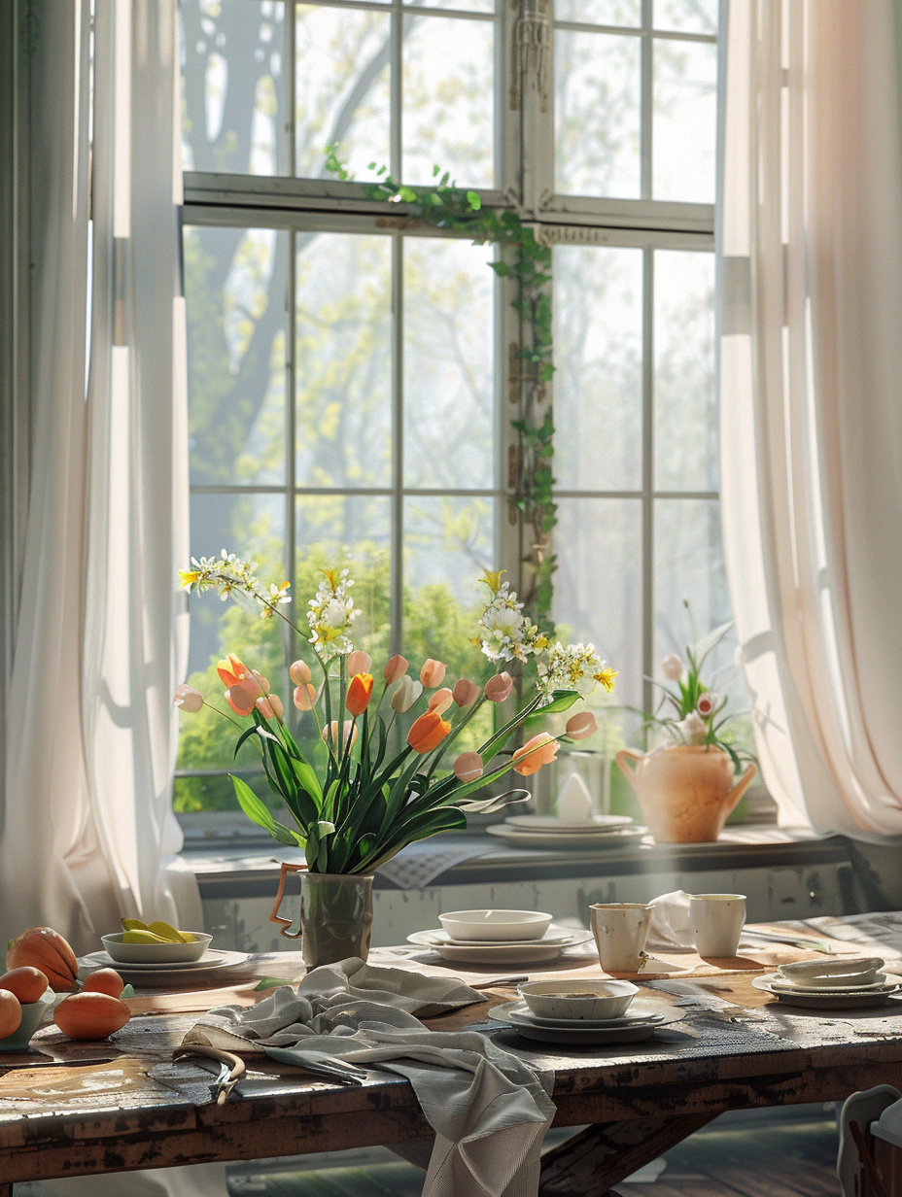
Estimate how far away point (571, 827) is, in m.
3.21
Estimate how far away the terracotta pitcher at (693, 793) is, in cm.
323.2
